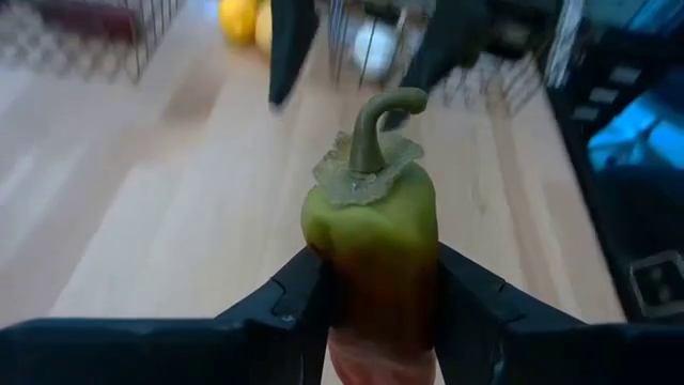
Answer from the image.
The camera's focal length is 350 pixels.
Looking through the camera, the stem @ [374, 123] is about 8.8 cm away.
Seen from the camera, the pepper @ [369, 251] lies at a depth of 8.2 cm.
The range from the camera to the spot at [430, 255] is 8.4 cm.
